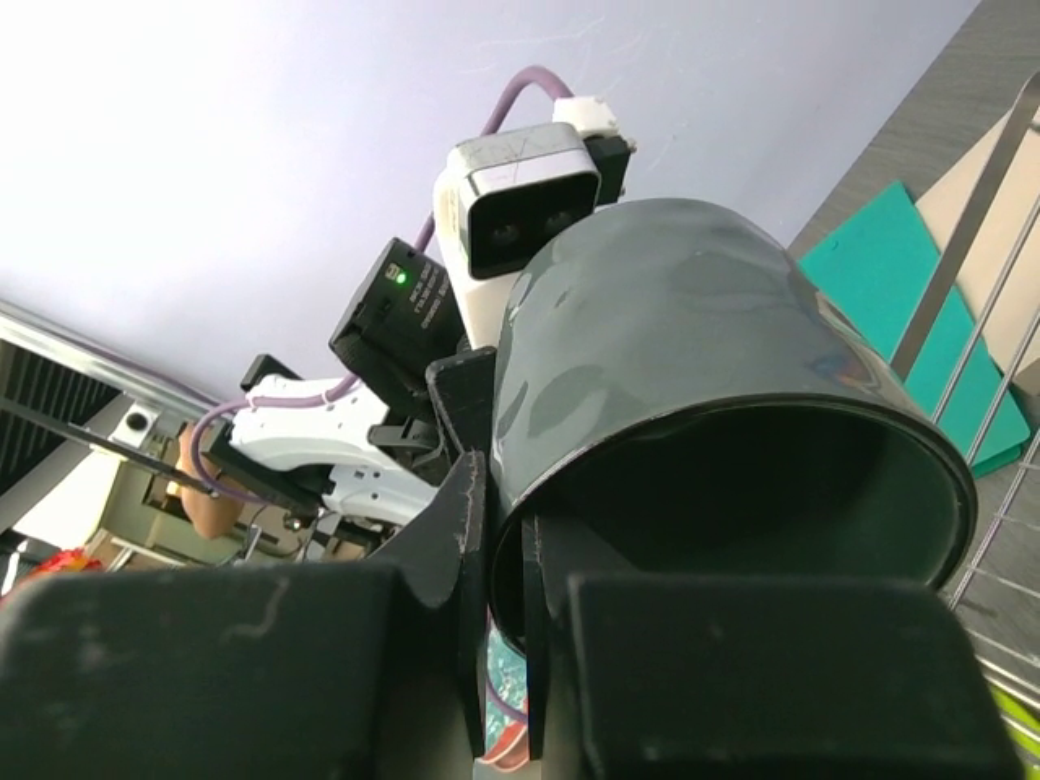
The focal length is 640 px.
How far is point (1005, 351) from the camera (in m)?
0.391
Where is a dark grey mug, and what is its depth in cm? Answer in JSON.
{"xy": [691, 402], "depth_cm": 9.4}
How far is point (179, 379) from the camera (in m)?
0.713
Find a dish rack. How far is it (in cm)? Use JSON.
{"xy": [995, 600], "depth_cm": 34.3}
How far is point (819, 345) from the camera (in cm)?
10.3
